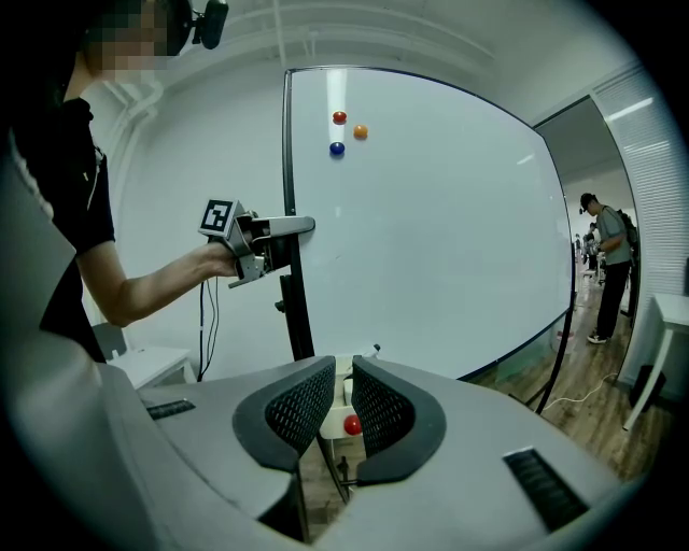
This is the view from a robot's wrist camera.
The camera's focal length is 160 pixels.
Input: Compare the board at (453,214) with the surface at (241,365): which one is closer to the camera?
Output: board at (453,214)
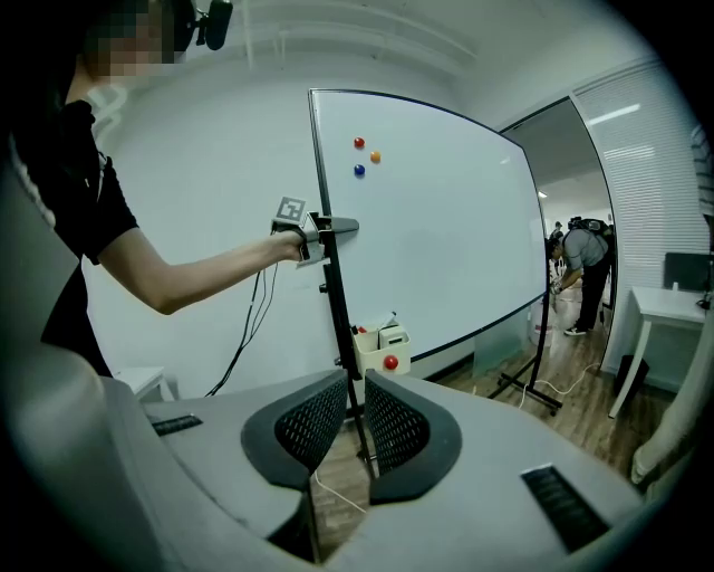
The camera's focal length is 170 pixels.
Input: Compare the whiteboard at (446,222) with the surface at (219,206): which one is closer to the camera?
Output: whiteboard at (446,222)
